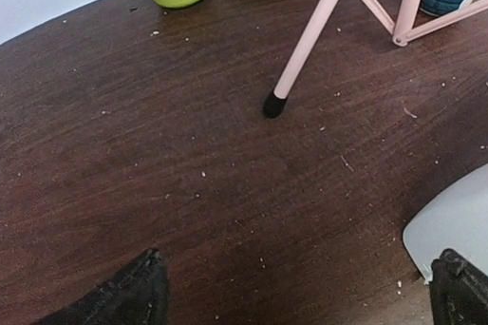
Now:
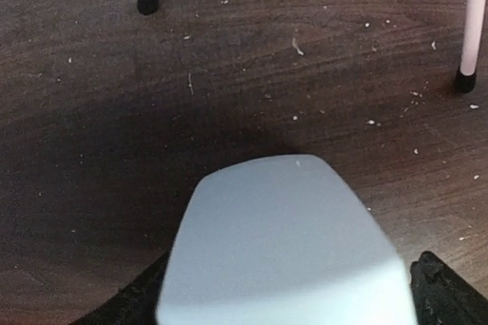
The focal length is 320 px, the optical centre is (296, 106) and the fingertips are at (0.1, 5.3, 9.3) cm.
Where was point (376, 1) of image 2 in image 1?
[439, 66]
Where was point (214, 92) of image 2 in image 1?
[369, 164]
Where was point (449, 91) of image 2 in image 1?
out of view
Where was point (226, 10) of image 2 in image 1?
[343, 100]
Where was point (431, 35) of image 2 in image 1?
[483, 78]
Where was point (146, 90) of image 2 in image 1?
[308, 180]
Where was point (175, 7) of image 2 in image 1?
[296, 106]
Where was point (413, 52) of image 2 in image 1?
[480, 93]
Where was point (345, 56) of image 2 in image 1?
[443, 110]
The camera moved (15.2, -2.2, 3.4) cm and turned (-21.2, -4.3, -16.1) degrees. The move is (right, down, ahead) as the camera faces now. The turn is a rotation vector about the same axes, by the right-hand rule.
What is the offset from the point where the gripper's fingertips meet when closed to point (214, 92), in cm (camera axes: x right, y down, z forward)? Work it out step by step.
In image 1: (369, 164)
Lens distortion: small
Without the rotation = (369, 164) rotated by (21.2, 4.3, 16.1) degrees = (391, 68)
Disparity in x = 391 - 214 = 177 px
Pixels from centre = 391 - 296 = 95 px
Depth = (focal length · move right - pixels from centre · move ahead) / disparity = (320 · 15.2 - 95 · 3.4) / 177 = (4864 - 323) / 177 = 4541 / 177 = 25.7 cm
Right of the camera ≈ -6.8 cm
Down from the camera ≈ -1.1 cm
From the fingertips = (right, down, depth) - fingertips = (-6.8, -1.1, 25.7) - (0.1, 5.3, 9.3) = (-6.9, -6.4, 16.4) cm
If I closed now, would that point be between the fingertips? no
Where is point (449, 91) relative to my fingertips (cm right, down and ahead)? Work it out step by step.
In image 1: out of view, so can't triangulate
Depth by eye ≈ 26.7 cm
Right of the camera ≈ 13.8 cm
Down from the camera ≈ -1.3 cm
From the fingertips = (right, down, depth) - fingertips = (13.8, -1.3, 26.7) - (0.1, 5.3, 9.3) = (13.7, -6.6, 17.4) cm
If I closed now, would that point be between the fingertips? no
